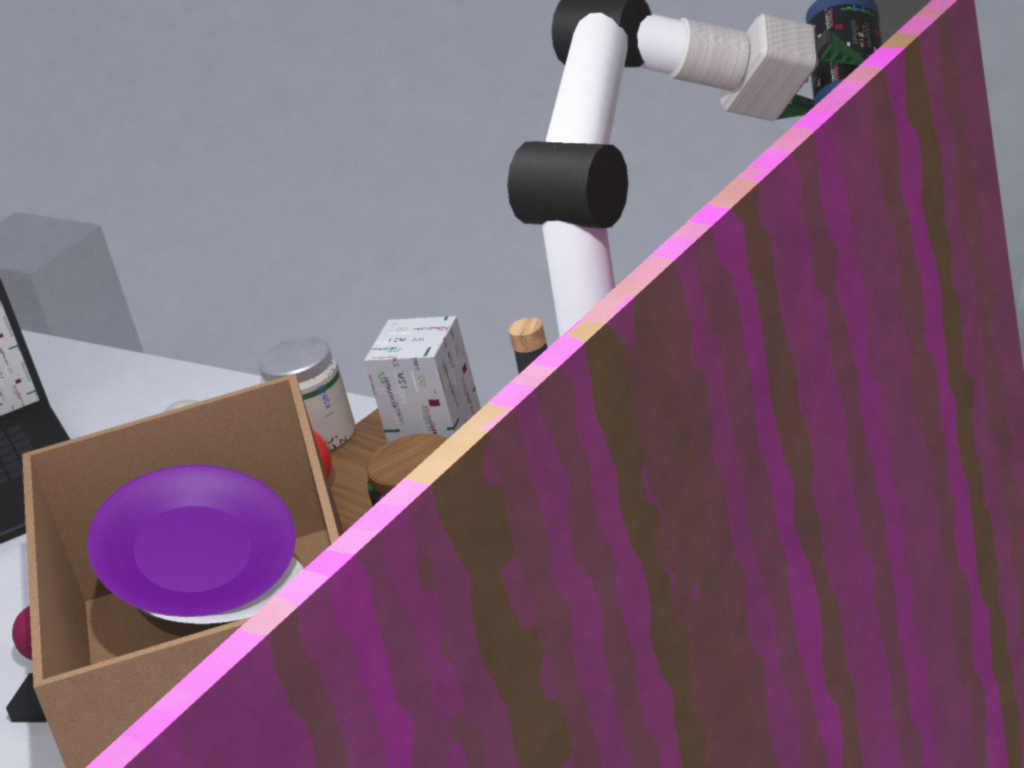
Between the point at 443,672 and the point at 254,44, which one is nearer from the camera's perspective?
the point at 443,672

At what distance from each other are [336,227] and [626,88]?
683 millimetres

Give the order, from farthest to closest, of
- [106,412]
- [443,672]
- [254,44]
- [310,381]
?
[254,44], [106,412], [310,381], [443,672]

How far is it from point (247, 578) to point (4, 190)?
3145 mm

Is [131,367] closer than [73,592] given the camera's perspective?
No

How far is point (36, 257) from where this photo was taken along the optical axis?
386.4cm

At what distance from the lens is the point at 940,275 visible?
1891mm

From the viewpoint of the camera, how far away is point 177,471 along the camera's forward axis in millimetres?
2235

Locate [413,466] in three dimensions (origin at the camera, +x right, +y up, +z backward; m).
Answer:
(-0.087, -0.073, -2.171)

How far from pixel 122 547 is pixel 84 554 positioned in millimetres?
133

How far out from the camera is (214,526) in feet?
7.233

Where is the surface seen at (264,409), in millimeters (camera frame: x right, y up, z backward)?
(-229, -24, -2263)

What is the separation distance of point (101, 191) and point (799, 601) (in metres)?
3.439

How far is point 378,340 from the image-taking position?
7.321 ft

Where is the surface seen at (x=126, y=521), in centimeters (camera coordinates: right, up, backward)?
(-34.6, -12.3, -219.5)

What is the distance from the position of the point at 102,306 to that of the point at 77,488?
1.727m

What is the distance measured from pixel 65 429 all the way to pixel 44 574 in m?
0.551

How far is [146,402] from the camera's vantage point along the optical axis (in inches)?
104.17

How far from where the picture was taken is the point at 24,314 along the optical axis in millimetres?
3891

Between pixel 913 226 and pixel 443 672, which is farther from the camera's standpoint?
pixel 913 226

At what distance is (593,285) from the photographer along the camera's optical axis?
1.877 meters

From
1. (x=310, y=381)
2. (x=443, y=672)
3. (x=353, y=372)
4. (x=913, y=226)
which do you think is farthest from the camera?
(x=353, y=372)

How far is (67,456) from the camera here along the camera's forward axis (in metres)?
2.245
